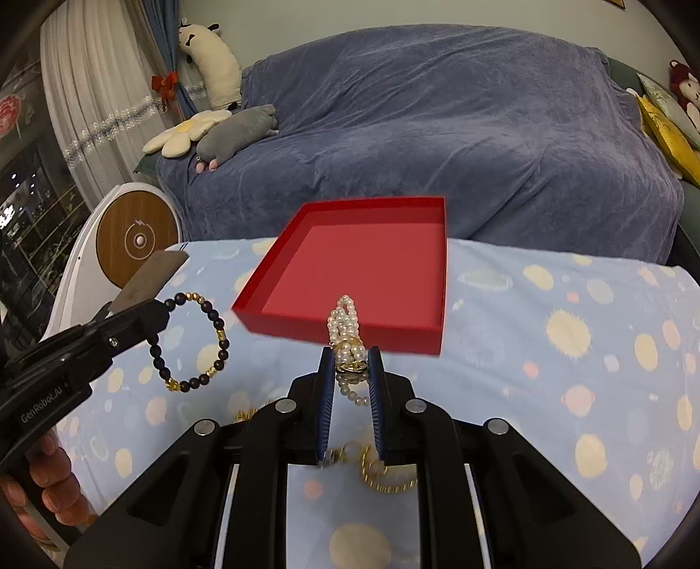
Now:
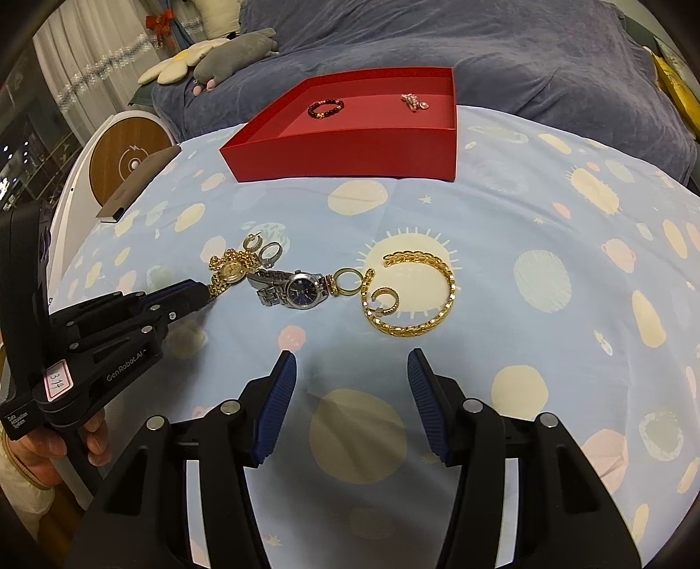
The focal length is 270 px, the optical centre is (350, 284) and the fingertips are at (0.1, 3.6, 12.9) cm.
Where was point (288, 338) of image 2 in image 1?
[311, 488]
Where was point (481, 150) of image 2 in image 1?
[467, 312]
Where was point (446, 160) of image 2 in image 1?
[433, 345]
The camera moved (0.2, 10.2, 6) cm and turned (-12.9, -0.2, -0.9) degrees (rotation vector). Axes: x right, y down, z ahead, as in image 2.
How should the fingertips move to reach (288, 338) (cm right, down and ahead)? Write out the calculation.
Match in image 1: (311, 488)
Lens distortion: too large to triangulate
Depth ≈ 16.2 cm
Right of the camera = (x - centre x) * depth / focal length = (288 - 350) * 16.2 / 270 = -3.7 cm
Down from the camera = (y - centre y) * depth / focal length = (338 - 284) * 16.2 / 270 = 3.2 cm
Offset = (right, down, depth) - fingertips = (-3.7, 3.2, 16.2) - (0.1, 3.6, 12.9) = (-3.8, -0.4, 3.3) cm
Between the fingers? no
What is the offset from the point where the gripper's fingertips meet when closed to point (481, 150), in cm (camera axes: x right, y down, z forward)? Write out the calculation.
Match in image 1: (467, 312)
Lens distortion: too large to triangulate
Depth ≈ 22.2 cm
Right of the camera ≈ 13.1 cm
Down from the camera ≈ -13.3 cm
Offset = (right, down, depth) - fingertips = (13.1, -13.3, 22.2) - (0.1, 3.6, 12.9) = (13.0, -16.9, 9.3) cm
Between the fingers? no
